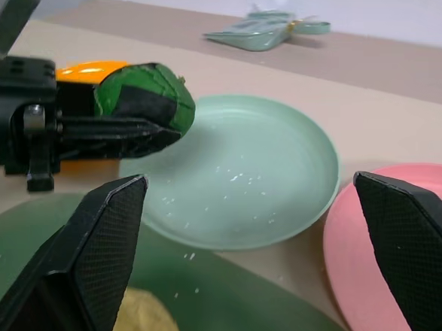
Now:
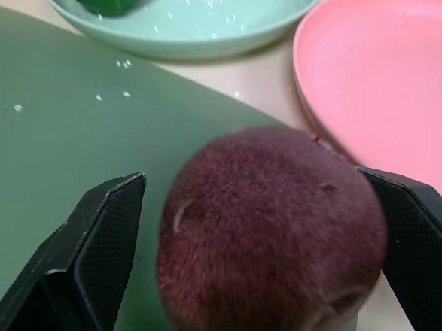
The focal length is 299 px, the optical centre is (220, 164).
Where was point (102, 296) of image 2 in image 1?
on the gripper
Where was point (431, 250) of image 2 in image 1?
on the gripper
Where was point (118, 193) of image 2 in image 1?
on the gripper
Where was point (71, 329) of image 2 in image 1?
on the gripper
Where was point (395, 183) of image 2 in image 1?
on the gripper
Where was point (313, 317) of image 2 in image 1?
out of view
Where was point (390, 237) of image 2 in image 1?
on the gripper
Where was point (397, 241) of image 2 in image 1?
on the gripper
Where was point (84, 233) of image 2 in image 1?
on the gripper
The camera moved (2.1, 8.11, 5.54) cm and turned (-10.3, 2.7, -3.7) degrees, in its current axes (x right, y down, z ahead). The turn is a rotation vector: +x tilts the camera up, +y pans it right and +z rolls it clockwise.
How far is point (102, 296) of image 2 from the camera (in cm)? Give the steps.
In image 1: it moves with the camera, so can't triangulate
Depth ≈ 6.7 cm
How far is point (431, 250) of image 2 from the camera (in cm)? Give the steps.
In image 1: it moves with the camera, so can't triangulate
Depth ≈ 6.5 cm
